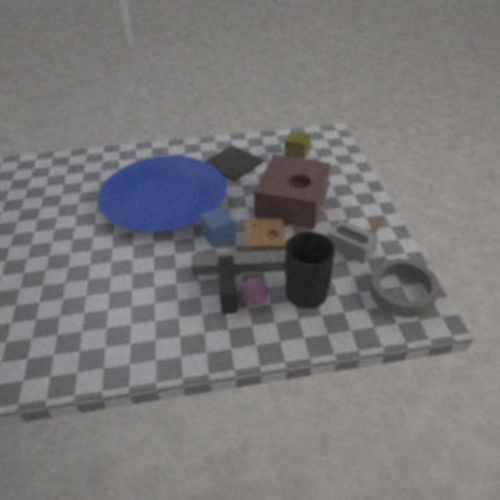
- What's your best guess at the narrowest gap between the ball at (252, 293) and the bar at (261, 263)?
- approximately 39 millimeters
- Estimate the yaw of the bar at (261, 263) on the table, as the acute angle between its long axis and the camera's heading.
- approximately 90 deg
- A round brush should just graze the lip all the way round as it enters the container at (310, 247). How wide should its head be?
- approximately 63 millimeters
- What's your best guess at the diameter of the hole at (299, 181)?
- approximately 41 millimeters
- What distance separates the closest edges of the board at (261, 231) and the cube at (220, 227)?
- approximately 14 millimeters
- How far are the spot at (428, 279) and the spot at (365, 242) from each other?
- approximately 114 millimeters
